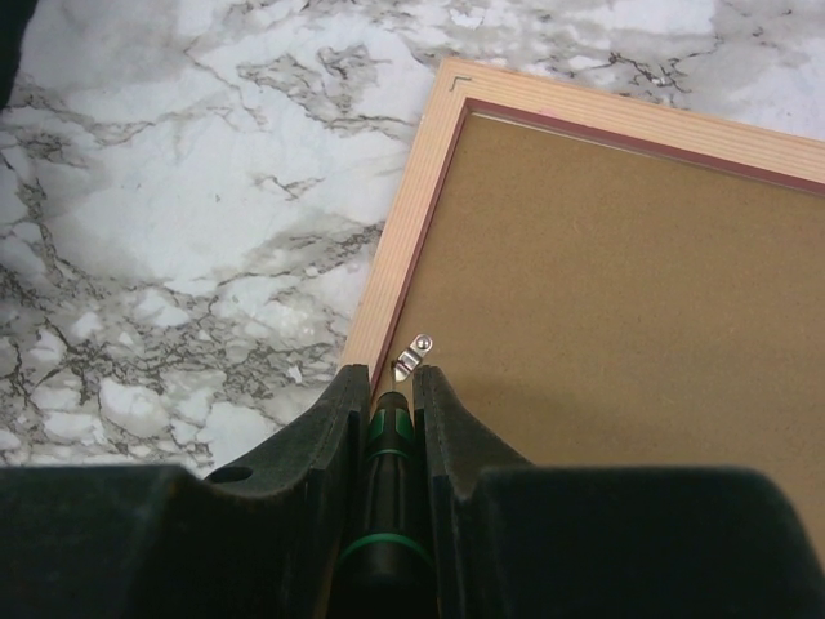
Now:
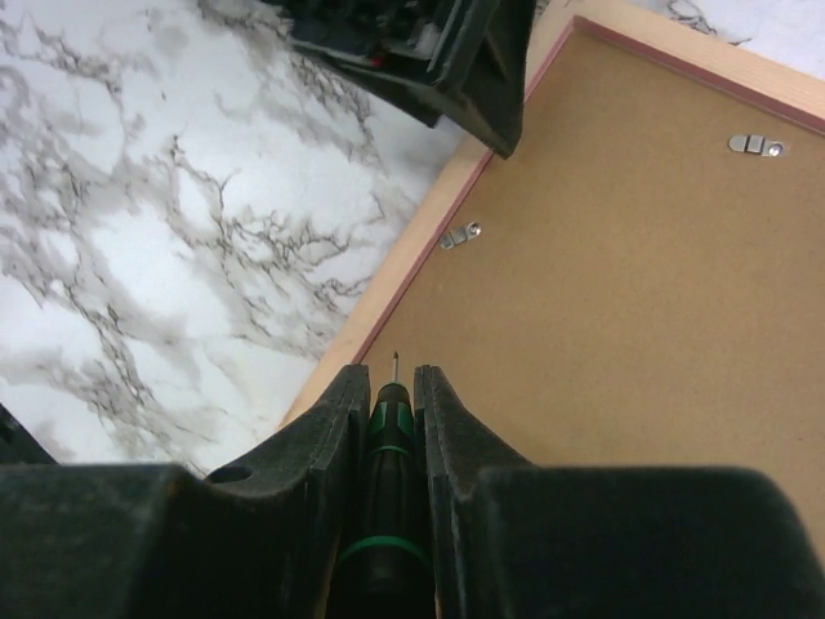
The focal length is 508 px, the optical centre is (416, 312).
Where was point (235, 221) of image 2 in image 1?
out of view
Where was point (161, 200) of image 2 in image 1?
out of view
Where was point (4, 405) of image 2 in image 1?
out of view
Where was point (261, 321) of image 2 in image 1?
out of view
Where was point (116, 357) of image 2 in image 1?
out of view
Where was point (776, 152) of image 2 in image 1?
hidden
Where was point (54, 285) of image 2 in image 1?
out of view
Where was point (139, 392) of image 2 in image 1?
out of view
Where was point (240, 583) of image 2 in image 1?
on the gripper
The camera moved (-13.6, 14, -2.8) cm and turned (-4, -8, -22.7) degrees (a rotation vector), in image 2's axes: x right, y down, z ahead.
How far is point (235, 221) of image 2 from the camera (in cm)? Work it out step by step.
In image 1: out of view, so can't triangulate
Depth by eye: about 31.2 cm
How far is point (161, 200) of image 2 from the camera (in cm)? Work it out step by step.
In image 1: out of view, so can't triangulate
Depth by eye: about 32.8 cm
